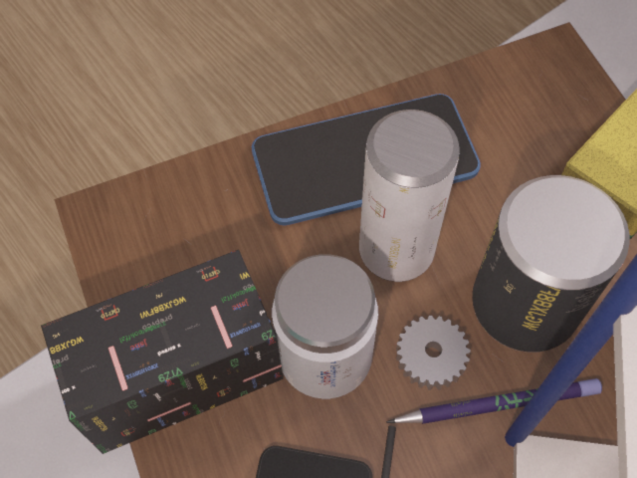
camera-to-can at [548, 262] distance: 46.5 cm.
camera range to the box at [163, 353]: 47.6 cm.
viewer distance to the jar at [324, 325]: 46.3 cm.
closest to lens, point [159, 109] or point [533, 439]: Point [533, 439].
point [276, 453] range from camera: 51.9 cm.
